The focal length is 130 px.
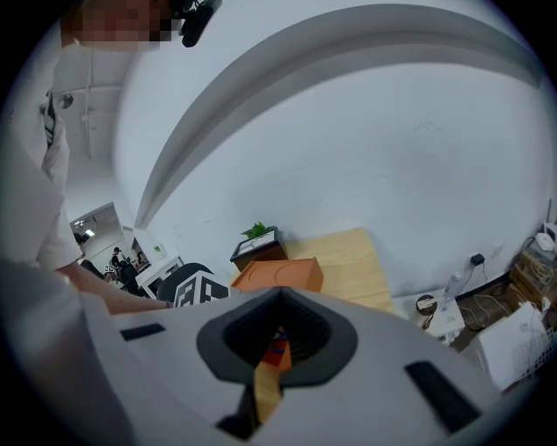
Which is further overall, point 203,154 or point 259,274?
point 203,154

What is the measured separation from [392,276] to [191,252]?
1.664 m

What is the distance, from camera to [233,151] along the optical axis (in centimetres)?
58.7

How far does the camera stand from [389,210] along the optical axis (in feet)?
1.425

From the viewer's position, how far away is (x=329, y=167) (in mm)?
465

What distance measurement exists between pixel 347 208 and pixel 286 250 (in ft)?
1.078

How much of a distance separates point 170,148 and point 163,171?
0.319m

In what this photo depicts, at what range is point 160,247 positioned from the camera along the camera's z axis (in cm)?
162.2

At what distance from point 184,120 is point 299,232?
783 mm

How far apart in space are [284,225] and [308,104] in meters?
0.535

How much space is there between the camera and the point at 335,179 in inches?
18.73

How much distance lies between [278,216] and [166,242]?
179.0cm

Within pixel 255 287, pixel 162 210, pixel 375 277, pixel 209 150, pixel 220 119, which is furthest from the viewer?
pixel 162 210

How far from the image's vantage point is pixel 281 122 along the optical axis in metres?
0.454

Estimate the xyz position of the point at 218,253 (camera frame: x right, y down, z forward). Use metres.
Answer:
(-0.490, 0.251, 1.014)

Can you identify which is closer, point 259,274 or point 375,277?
point 375,277

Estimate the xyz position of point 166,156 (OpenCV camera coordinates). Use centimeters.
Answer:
(-71.9, -42.6, 64.7)

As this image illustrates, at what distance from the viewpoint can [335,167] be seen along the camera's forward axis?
1.498ft

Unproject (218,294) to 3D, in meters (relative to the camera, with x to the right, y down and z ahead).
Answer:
(-0.088, 0.104, 0.171)

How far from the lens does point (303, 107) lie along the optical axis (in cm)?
39.9

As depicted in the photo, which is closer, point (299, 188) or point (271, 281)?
point (271, 281)

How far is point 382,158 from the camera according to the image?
0.374m

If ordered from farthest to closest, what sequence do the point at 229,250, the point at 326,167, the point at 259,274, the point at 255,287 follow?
the point at 229,250 → the point at 326,167 → the point at 259,274 → the point at 255,287
